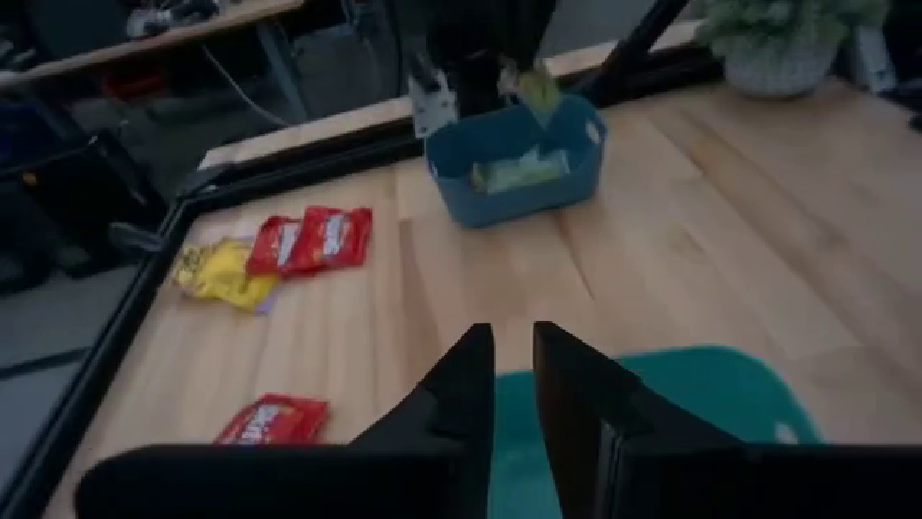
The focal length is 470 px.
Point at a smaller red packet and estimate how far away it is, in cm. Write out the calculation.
Pixel: (283, 418)
Edges: (234, 419), (326, 419)
Size in pixels = 326 - 234 = 92 px
Actual size: about 6.0 cm
Distance = focal length * actual size / size in pixels = 470 * 6.0 / 92 = 30.7 cm
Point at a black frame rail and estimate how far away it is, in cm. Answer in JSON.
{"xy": [638, 72], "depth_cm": 53.1}
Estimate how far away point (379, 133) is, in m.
0.57
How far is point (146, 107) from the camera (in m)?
3.16
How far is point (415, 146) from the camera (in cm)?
53.2
